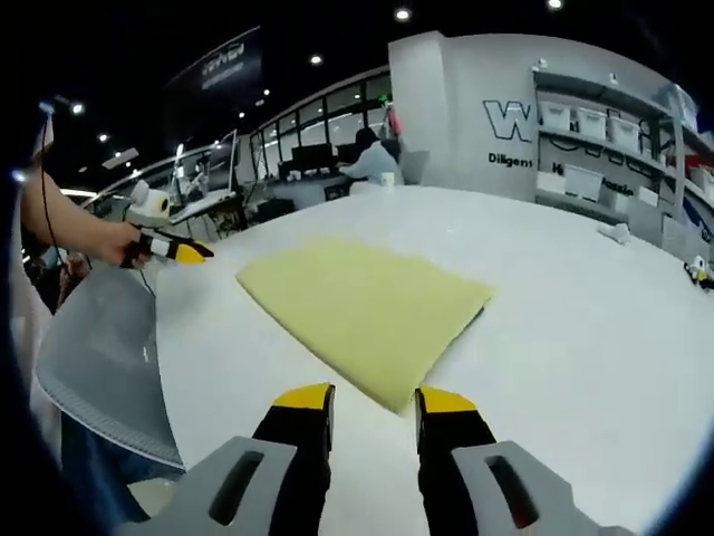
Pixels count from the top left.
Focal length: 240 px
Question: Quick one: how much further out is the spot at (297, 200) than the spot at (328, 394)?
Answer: ~242 cm

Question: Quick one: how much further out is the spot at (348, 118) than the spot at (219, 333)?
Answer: ~330 cm

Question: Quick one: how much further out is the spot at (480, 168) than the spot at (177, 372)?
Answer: ~203 cm

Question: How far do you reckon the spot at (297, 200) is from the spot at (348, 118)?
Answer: ~231 cm

